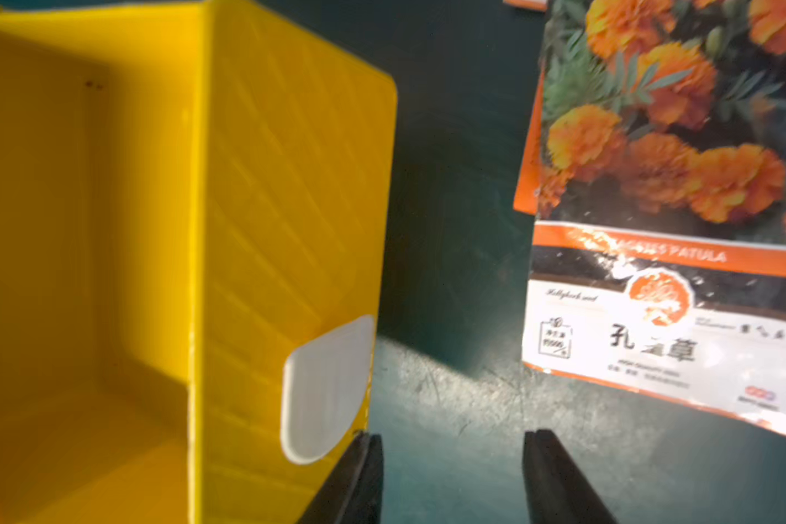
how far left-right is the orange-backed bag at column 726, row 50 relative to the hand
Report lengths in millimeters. right: 99
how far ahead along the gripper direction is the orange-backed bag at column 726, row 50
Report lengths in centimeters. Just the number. 9.3
